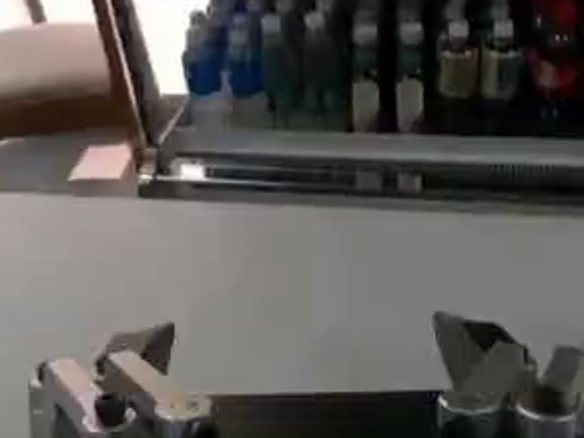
From where the picture was taken, the point at x=444, y=135 is about 109.4 cm away.
Of the point at x=19, y=81 and the point at x=498, y=153, the more distant from the viewpoint is the point at x=19, y=81.
The point at x=19, y=81 and the point at x=544, y=123 sit about 94.0 cm from each other.
The point at x=306, y=143 lies at roughly 113.8 cm from the camera.
The distance between the lens and the point at x=191, y=63 is 114.0 cm.
The z-distance from the camera to the point at x=544, y=123 is 105.8 cm.
From the lens, the point at x=219, y=9 is about 120.7 cm away.
